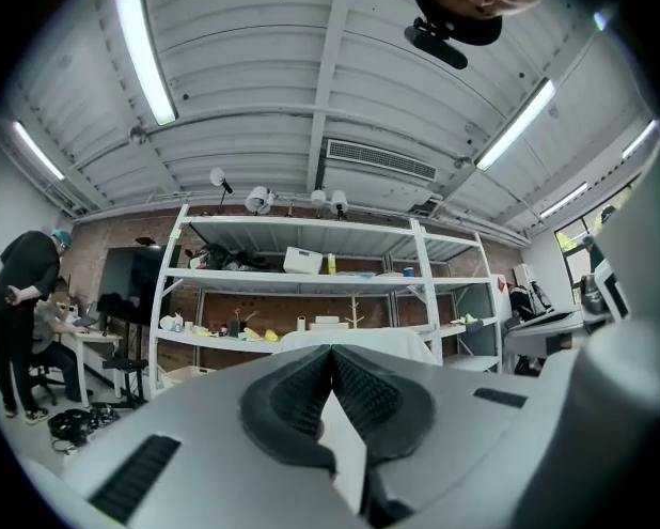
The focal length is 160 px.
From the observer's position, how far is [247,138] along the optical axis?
4.312 feet

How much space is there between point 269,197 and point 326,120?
95.3cm

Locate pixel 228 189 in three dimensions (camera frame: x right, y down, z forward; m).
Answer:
(-0.942, -0.698, 1.275)

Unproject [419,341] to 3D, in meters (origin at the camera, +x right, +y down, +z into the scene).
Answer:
(0.185, 0.159, 0.291)

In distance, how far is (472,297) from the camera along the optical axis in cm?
151.6

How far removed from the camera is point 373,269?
5.828ft

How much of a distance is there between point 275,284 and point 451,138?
2.29m

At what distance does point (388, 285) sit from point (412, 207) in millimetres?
1481

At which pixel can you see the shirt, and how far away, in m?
(382, 340), 0.268 m

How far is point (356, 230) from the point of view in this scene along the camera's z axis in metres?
1.18

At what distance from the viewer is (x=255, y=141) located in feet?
4.48

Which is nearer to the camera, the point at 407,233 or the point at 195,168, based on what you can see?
the point at 407,233

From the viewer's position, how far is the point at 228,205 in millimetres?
1773

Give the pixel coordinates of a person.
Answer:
(25, 306)

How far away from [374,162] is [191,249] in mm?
2148

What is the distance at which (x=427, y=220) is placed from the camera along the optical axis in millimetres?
2131

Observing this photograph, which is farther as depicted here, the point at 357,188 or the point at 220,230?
the point at 357,188

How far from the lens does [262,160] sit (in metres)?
1.61

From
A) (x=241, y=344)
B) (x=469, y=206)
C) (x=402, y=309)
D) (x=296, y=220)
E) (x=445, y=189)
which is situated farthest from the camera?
(x=469, y=206)
